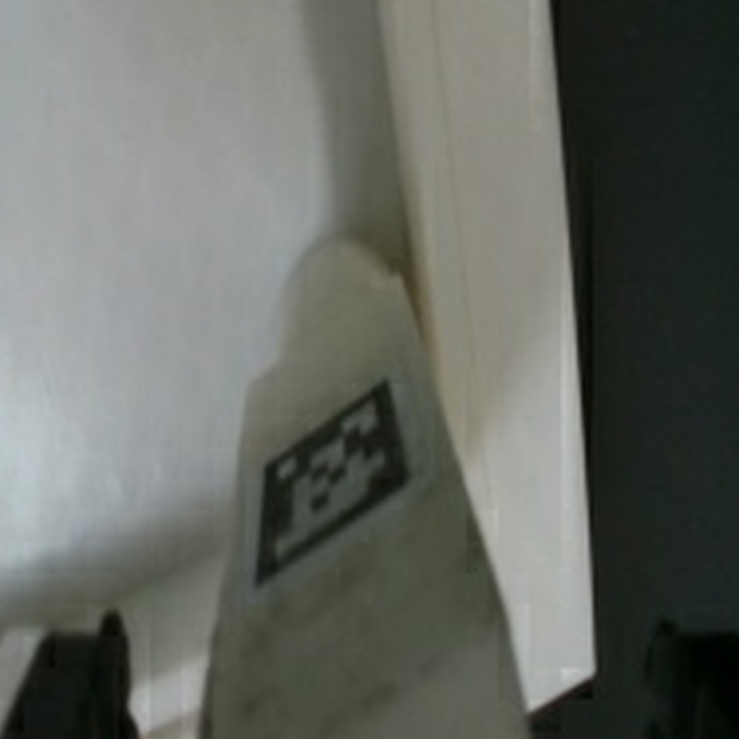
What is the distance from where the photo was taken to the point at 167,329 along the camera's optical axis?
0.145m

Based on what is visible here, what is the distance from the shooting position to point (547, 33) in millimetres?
114

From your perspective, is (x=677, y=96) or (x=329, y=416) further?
(x=677, y=96)

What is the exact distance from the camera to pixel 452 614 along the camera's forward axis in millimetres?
62

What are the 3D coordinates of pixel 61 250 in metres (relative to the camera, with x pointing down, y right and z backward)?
(-0.015, -0.069, -0.138)

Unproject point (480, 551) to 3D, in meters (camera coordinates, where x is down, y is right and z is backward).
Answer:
(0.011, 0.012, -0.066)

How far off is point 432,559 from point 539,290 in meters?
0.065

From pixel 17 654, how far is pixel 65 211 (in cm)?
7.7

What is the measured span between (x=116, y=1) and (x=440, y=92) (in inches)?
2.74

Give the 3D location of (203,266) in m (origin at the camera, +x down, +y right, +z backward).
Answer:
(-0.013, -0.038, -0.143)

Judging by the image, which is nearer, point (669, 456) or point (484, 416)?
point (484, 416)

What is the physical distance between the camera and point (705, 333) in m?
0.163

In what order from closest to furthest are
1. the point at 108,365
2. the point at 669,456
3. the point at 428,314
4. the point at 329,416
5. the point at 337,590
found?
the point at 337,590 < the point at 329,416 < the point at 428,314 < the point at 108,365 < the point at 669,456

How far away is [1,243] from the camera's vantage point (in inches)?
5.36

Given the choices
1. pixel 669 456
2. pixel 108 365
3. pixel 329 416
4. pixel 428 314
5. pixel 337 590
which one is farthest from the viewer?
pixel 669 456

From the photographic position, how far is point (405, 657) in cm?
6.2

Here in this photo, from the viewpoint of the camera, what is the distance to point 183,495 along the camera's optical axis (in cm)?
15.3

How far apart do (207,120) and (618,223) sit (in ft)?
0.323

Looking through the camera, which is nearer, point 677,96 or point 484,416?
point 484,416

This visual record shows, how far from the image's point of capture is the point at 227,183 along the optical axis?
14.0 cm

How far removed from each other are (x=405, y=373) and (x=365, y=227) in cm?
5.3

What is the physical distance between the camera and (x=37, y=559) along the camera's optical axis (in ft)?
0.499

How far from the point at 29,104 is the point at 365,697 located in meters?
0.113
